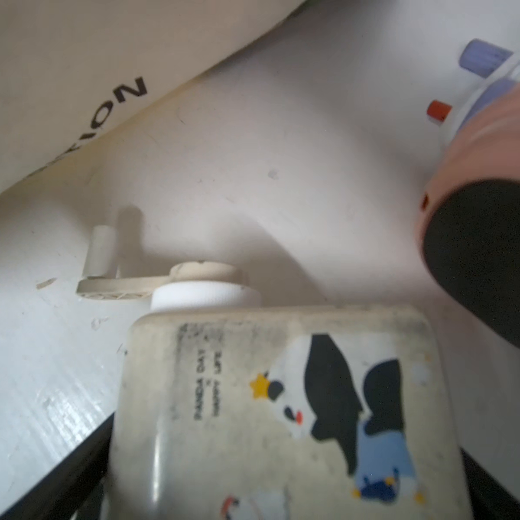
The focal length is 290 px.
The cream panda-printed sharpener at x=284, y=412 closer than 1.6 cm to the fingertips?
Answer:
No
